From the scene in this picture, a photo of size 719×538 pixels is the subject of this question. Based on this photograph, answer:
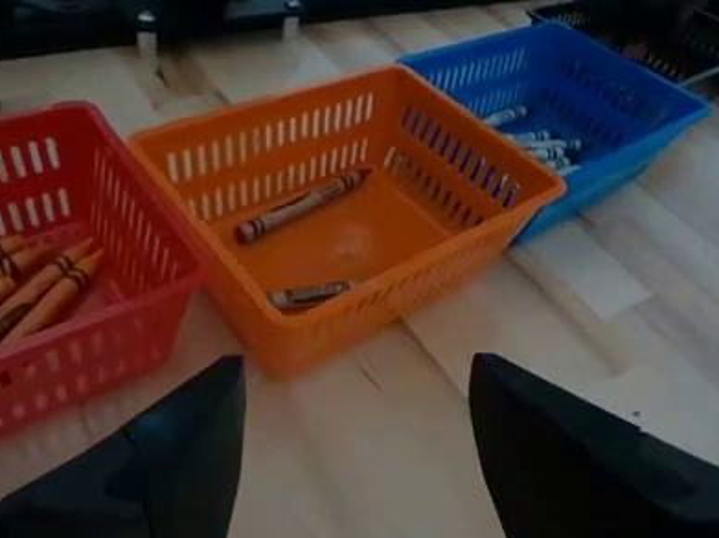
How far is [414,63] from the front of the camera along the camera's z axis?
331 mm

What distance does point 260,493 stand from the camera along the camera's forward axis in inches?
7.96

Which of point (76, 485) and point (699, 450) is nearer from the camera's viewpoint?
point (76, 485)

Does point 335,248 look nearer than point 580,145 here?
Yes

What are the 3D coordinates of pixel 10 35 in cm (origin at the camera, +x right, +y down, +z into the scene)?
(-21.0, -14.1, 33.9)

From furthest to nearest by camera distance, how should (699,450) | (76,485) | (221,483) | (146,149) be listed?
(699,450), (146,149), (221,483), (76,485)

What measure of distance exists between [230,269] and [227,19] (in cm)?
25.9

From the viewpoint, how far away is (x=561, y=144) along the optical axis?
1.290ft

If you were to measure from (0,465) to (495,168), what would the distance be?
0.241 metres

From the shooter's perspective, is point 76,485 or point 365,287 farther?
point 365,287

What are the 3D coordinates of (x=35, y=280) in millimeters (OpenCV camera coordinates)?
(-132, 4, 231)

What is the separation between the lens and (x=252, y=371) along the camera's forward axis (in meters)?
0.234

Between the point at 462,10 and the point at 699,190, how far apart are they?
0.254 m

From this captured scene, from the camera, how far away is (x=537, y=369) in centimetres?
26.9

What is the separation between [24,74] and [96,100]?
0.049 m

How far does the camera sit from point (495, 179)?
29.4 centimetres

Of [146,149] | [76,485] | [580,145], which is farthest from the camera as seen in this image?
[580,145]

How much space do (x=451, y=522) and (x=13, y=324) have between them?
179mm

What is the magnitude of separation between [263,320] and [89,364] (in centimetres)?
5.8

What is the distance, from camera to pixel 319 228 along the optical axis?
0.299m

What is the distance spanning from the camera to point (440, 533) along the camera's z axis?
0.682 ft

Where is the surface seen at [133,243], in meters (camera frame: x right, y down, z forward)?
(-0.090, -0.010, 0.231)

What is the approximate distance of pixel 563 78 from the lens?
408 mm
